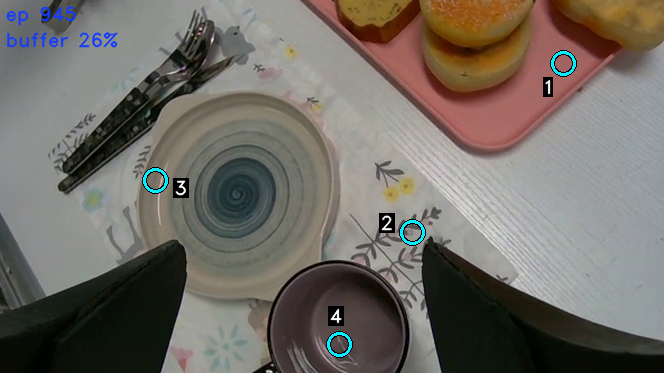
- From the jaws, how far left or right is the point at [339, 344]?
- right by 19 millimetres
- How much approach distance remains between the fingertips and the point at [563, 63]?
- 230 millimetres
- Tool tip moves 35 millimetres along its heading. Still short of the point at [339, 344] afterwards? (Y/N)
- Y
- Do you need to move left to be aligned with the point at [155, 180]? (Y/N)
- Y
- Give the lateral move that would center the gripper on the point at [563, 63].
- right by 200 millimetres
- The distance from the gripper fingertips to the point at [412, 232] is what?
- 220 millimetres
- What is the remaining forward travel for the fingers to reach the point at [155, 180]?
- 194 millimetres
